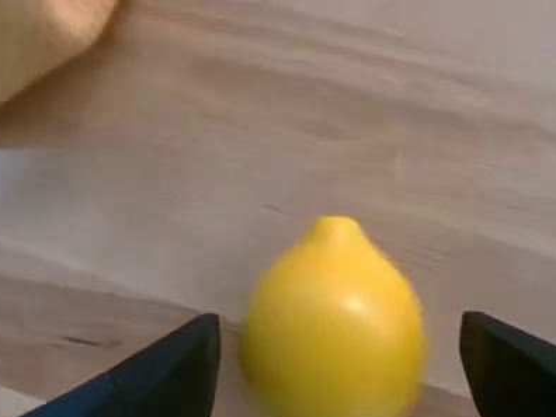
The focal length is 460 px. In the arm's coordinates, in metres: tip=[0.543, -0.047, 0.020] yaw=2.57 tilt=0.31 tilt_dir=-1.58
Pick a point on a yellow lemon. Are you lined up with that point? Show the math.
Yellow lemon: at (333, 344)
Where the gripper would land: (347, 335)
Offset right in the image ≈ -0.003 m
Offset up in the image ≈ 0.001 m
Image right, in the arm's axes = (cos(yaw), sin(yaw)) = (cos(2.57), sin(2.57)) = (-0.841, 0.541)
Image up, in the arm's axes = (-sin(yaw), cos(yaw)) = (-0.541, -0.841)
Move = offset right × image right + offset up × image up = -0.003 × (-0.841, 0.541) + 0.001 × (-0.541, -0.841) = (0.002, -0.002) m
Target = tip + move = (0.543, -0.047) + (0.002, -0.002) = (0.545, -0.049) m
Distance to move = √(0.002² + (-0.002)²) = 0.003 m
Lined up (within 0.02 m)? 0.003 < 0.02, so yes
